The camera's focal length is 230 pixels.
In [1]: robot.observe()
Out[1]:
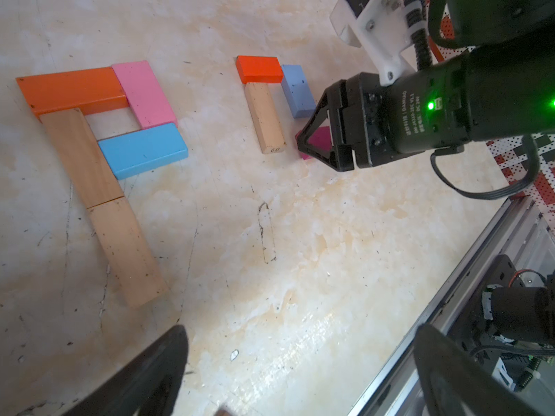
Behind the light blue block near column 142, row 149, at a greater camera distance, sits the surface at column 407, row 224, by 3.9 inches.
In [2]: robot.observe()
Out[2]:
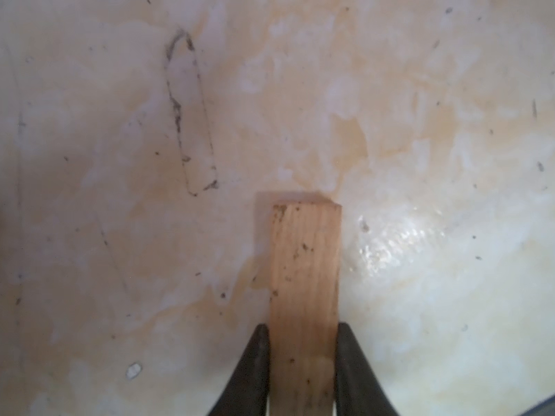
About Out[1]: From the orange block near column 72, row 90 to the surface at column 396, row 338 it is 14.6 inches.
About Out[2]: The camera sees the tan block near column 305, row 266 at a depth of 3.1 inches.
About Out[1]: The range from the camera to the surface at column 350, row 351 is 9.1 inches.
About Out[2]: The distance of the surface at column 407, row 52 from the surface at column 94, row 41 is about 4.6 inches.
